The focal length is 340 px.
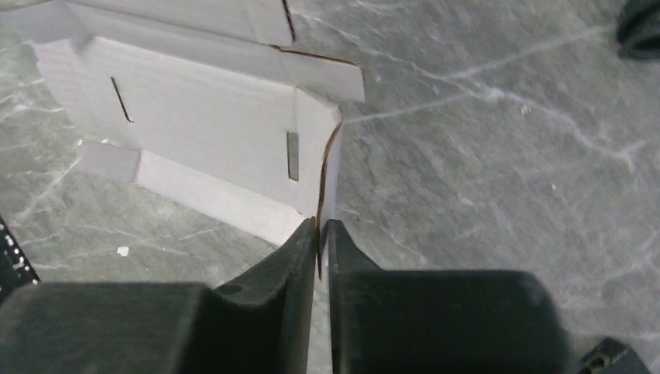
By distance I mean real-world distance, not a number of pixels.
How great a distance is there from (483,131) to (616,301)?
0.659 feet

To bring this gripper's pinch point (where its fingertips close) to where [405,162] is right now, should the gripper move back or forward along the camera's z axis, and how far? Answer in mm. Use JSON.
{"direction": "forward", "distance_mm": 159}

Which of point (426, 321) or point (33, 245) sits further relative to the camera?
point (33, 245)

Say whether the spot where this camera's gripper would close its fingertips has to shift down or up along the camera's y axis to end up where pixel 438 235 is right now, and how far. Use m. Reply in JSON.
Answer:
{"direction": "down", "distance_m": 0.027}

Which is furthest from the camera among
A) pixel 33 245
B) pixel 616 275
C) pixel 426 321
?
pixel 616 275

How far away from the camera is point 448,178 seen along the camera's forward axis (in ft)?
1.015

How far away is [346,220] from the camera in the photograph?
0.996 feet

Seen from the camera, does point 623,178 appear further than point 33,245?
Yes

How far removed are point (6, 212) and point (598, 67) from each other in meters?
0.556

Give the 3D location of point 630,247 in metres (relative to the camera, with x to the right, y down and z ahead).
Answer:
(0.276, 0.058, 0.314)

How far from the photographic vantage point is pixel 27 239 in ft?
0.957

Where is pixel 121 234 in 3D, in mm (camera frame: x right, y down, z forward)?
(-189, 43, 295)

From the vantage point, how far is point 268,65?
13.7 cm

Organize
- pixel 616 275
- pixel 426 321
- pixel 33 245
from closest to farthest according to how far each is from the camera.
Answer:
1. pixel 426 321
2. pixel 33 245
3. pixel 616 275

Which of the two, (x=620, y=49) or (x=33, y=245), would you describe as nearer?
(x=33, y=245)

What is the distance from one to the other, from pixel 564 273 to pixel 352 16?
12.15 inches

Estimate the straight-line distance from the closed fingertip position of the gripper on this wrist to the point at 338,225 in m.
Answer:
0.018

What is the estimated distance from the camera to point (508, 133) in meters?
0.313

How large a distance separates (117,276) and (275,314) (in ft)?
0.970

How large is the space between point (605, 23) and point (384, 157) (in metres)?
0.252

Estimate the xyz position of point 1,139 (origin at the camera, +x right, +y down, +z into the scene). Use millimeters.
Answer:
(-295, -41, 295)

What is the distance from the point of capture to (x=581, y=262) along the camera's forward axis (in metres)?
0.312

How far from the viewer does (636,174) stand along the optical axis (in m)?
0.317

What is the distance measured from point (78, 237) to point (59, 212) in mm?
28

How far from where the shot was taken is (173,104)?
0.590 ft

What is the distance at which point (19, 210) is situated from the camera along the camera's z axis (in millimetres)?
292

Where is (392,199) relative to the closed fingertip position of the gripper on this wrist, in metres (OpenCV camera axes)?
(0.057, -0.006, 0.157)
